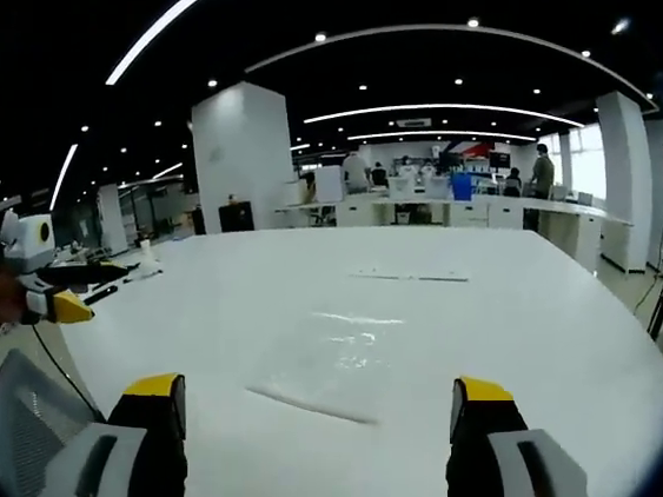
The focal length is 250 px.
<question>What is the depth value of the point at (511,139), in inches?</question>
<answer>The depth is 203.7 in.</answer>
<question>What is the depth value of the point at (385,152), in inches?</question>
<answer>The depth is 242.3 in.</answer>
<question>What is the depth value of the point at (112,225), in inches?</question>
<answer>The depth is 171.9 in.</answer>
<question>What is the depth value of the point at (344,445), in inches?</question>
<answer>The depth is 7.4 in.</answer>
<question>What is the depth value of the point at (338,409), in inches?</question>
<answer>The depth is 9.4 in.</answer>
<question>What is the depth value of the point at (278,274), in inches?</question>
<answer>The depth is 27.0 in.</answer>
